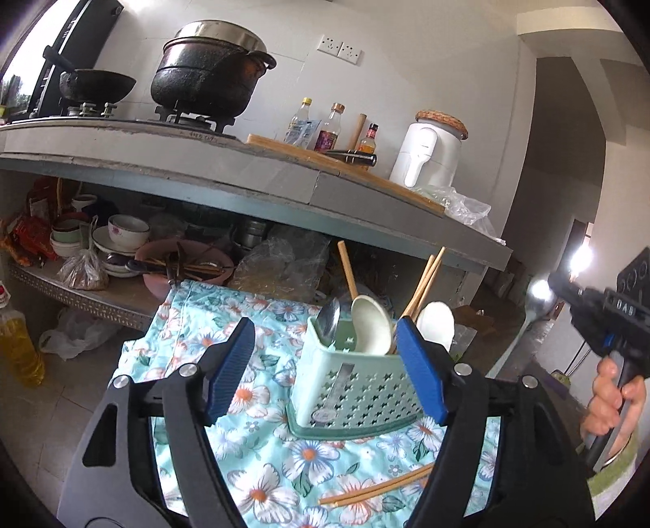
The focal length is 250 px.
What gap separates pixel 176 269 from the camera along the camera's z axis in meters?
0.497

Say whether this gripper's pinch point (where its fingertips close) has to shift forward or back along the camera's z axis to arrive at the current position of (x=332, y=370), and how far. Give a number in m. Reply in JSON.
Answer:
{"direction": "forward", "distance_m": 0.075}

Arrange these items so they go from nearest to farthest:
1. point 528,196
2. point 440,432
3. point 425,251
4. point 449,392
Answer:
point 449,392, point 440,432, point 425,251, point 528,196

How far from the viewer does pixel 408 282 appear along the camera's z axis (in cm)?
68.1

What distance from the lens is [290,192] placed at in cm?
37.4

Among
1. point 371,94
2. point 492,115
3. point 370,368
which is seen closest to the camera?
point 370,368

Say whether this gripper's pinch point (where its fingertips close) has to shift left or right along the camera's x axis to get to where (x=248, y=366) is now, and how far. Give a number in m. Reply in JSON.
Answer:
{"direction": "left", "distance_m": 0.103}

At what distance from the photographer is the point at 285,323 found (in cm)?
44.4

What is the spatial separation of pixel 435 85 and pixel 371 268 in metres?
0.923

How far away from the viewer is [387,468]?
0.211 metres

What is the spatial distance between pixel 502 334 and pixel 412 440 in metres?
2.685

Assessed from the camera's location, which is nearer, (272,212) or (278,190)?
(278,190)

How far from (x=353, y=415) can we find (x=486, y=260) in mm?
535

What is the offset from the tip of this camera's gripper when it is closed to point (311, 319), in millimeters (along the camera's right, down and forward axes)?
(-15, 26, 112)

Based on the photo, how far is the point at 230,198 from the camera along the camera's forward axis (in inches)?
15.48

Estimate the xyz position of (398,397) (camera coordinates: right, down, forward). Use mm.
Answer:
(81, 156, 240)

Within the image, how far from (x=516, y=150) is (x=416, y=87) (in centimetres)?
85.1

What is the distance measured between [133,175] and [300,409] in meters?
0.448

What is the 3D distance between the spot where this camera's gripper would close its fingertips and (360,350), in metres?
0.127

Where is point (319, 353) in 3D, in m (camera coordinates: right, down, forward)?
(-0.006, 0.082, 0.204)

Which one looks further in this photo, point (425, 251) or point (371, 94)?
point (371, 94)

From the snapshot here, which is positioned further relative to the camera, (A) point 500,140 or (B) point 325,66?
(A) point 500,140

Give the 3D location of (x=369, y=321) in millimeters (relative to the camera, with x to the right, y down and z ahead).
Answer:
(40, 59, 229)

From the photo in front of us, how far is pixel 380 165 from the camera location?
96.9 centimetres

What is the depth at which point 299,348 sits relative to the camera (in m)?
0.361

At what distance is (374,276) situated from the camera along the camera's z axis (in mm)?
815

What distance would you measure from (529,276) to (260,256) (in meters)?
4.487
